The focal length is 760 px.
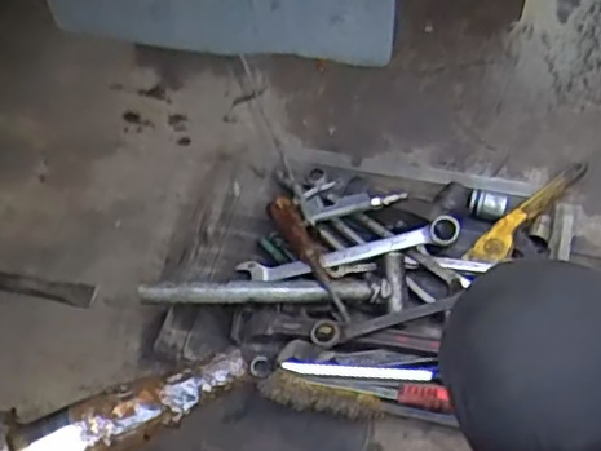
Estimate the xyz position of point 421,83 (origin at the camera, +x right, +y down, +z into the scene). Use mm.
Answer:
(174, -203, 1091)

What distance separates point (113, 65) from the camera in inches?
46.12

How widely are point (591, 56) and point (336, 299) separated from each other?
0.545 metres

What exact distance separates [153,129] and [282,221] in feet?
0.895

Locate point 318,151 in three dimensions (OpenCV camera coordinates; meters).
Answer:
(0.025, -0.097, 1.018)

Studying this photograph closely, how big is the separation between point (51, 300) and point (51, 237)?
9.5 cm

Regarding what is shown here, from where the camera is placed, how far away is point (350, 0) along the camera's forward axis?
0.663 meters

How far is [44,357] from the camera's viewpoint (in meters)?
0.934

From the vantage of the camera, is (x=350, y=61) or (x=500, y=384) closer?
(x=500, y=384)

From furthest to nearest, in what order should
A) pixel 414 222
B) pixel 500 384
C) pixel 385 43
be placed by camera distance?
pixel 414 222, pixel 385 43, pixel 500 384

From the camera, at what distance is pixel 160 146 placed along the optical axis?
107.6 centimetres

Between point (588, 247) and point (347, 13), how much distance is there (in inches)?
17.43

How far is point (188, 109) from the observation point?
1.115 m

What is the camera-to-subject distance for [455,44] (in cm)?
110.6

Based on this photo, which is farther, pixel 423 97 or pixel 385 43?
pixel 423 97

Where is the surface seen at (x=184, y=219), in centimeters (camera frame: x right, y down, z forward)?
(-15.3, -0.8, 102.3)

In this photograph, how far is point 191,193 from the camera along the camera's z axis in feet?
3.441

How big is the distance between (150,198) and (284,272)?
234 millimetres

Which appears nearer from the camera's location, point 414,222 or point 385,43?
point 385,43

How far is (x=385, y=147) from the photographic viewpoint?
3.390 ft

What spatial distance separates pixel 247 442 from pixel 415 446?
186 millimetres

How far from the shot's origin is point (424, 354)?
2.787 feet

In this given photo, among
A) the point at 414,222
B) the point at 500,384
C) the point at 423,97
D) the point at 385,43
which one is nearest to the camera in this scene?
the point at 500,384
